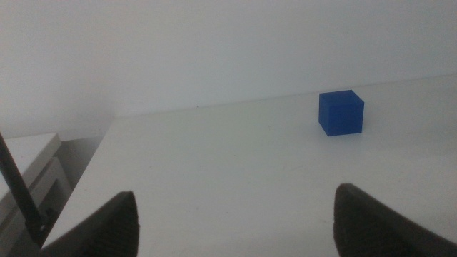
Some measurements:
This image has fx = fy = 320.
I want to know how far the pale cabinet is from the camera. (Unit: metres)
0.528
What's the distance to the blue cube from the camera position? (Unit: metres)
0.476
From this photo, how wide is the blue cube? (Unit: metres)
0.066
